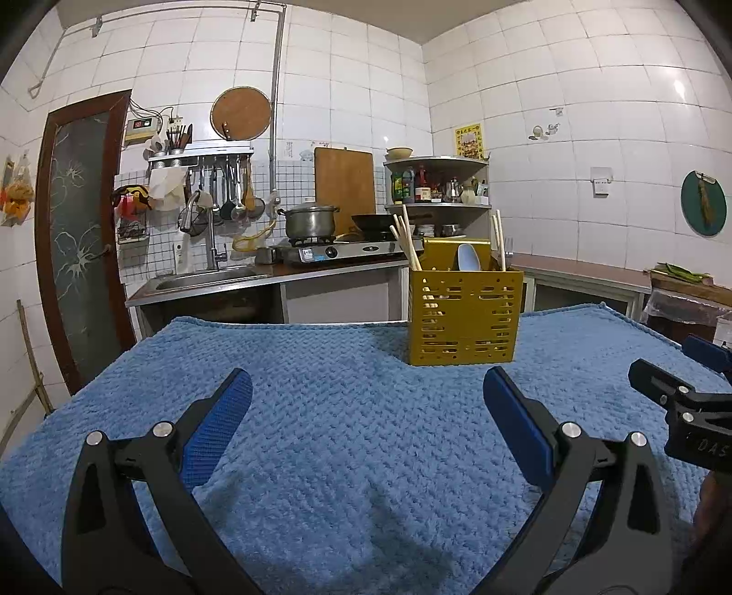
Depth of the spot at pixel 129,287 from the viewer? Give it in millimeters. I'd say 1132 mm.
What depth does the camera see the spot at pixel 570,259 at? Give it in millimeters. That's 1370 mm.
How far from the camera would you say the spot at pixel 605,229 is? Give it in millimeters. About 1160 mm from the camera.
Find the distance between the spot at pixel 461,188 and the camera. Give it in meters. Depth: 1.723 m.
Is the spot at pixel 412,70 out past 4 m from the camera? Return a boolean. False
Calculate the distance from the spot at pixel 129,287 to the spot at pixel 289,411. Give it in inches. That's roughly 58.2 in.
